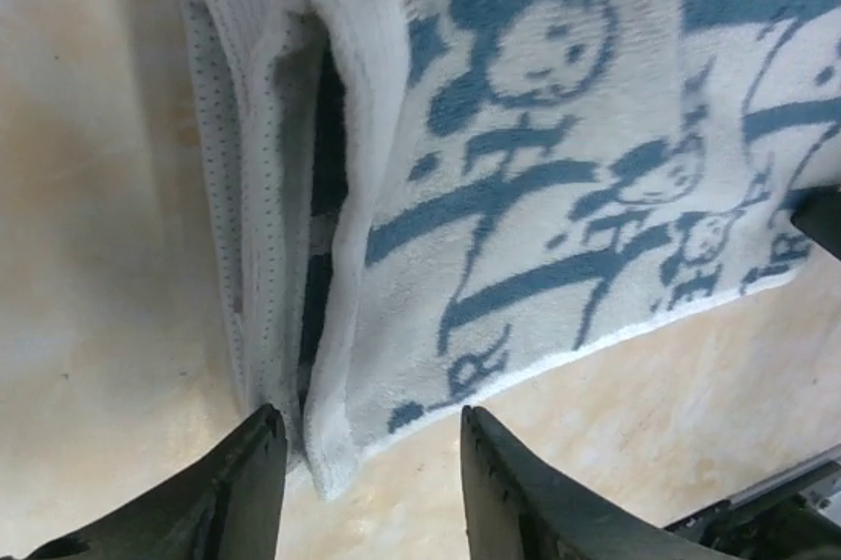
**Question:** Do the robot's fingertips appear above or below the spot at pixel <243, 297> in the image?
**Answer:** below

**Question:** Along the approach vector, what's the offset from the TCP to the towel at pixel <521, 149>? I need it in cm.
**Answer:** 5.0

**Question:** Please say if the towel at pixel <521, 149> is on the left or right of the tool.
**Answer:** right

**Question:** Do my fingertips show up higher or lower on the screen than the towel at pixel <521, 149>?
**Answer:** lower

